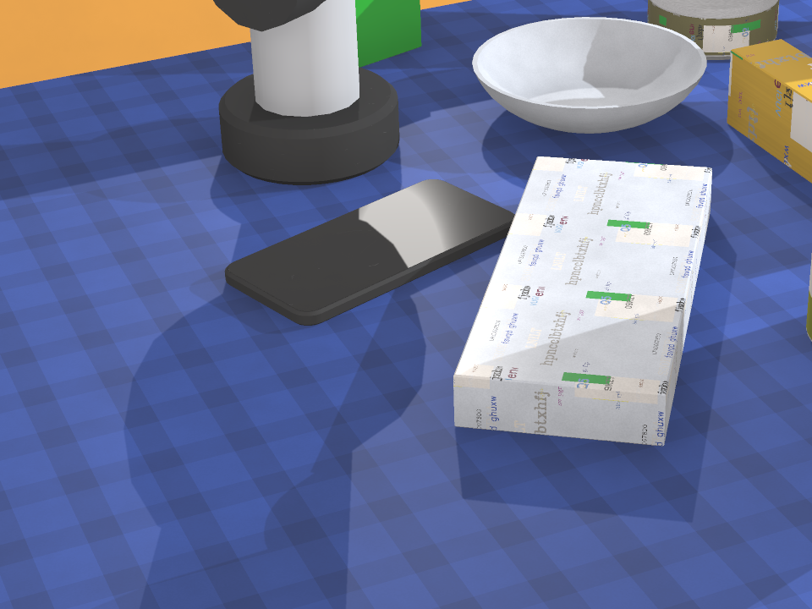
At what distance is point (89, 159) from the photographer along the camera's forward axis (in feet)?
3.841

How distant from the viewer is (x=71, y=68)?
1.628 meters

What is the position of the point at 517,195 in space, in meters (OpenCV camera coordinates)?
(0.063, -0.061, 1.109)

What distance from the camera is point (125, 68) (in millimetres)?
1289

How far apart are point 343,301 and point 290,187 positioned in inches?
5.95

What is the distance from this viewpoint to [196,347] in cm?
97.7

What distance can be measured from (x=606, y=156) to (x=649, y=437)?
0.993 feet

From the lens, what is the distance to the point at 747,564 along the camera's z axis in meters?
0.810

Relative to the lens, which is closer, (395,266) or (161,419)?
(161,419)

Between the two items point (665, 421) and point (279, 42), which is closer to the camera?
point (665, 421)

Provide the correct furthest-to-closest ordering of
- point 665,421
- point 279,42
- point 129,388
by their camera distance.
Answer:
point 279,42 → point 129,388 → point 665,421

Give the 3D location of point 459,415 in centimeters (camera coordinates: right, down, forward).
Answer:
(2.5, 5.1, 90.2)

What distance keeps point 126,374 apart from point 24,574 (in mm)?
159

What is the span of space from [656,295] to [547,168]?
0.491 ft

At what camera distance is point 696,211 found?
1.024 metres

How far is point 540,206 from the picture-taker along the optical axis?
1.034 meters

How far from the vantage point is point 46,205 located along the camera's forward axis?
1120 mm
